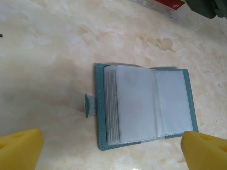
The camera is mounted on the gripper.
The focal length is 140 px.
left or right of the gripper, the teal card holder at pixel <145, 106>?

right

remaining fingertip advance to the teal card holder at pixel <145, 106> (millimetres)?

87

